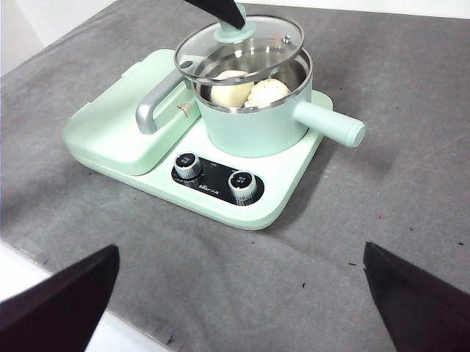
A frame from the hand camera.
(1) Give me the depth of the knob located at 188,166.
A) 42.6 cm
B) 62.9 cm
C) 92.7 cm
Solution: A
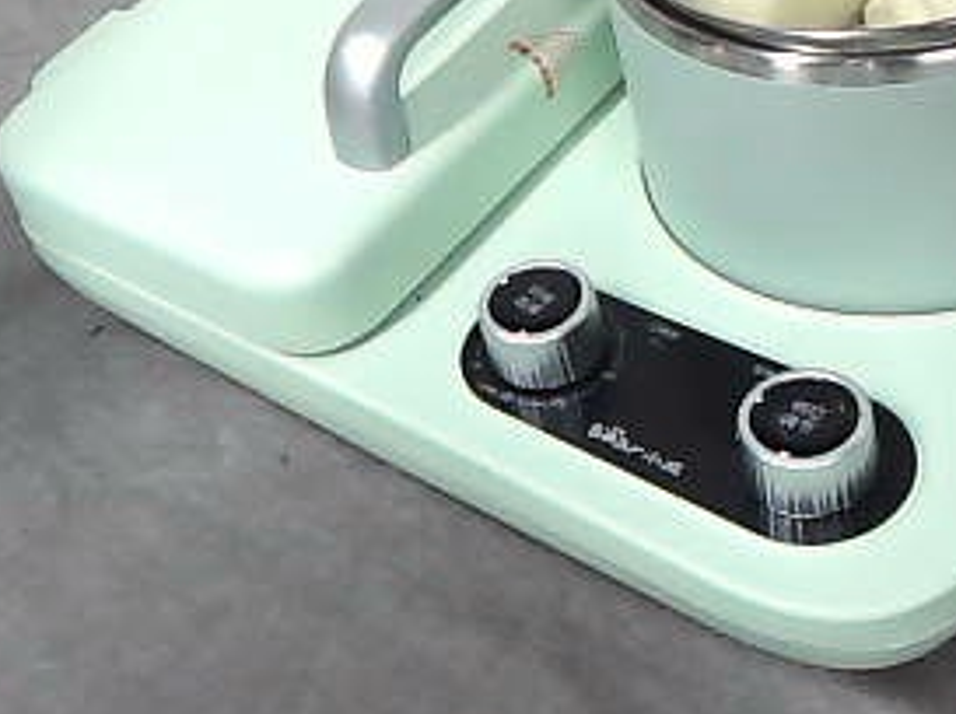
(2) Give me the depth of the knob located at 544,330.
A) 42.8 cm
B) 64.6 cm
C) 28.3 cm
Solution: A
